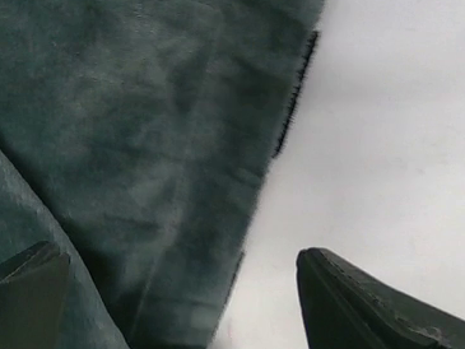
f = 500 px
The estimated depth of the fleece at 22,68 from the camera is 22 centimetres.
Seen from the wrist camera, the fleece at 22,68 is offset from the fingertips by 7 centimetres left.
